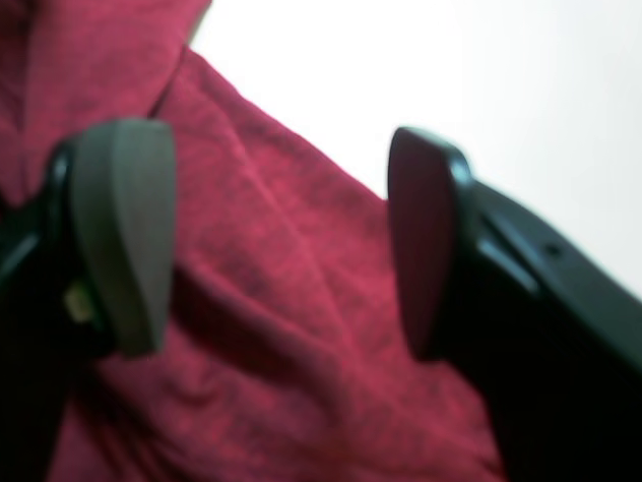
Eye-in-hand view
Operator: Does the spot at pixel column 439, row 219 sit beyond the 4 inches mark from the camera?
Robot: No.
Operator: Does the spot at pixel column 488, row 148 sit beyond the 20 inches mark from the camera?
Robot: No.
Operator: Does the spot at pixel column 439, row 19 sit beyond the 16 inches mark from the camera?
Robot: No.
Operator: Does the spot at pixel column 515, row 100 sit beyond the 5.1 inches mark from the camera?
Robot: Yes.
